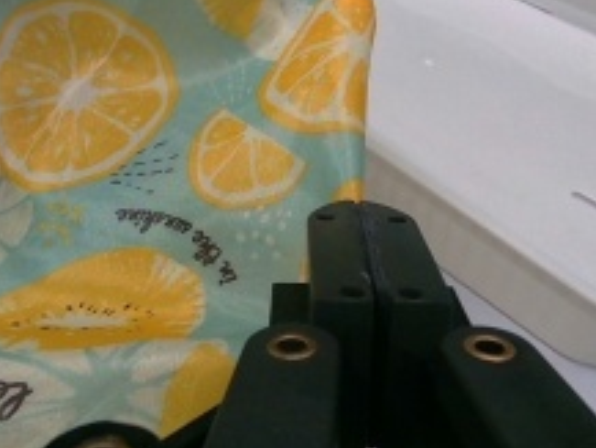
Between the surface at (341, 229) and the surface at (361, 81), the greater distance from the camera belongs to the surface at (361, 81).
Along the camera's viewing axis, the surface at (465, 289) is 212mm out.
The Euclidean distance from the surface at (361, 81) to the surface at (341, 229) measures 69mm.
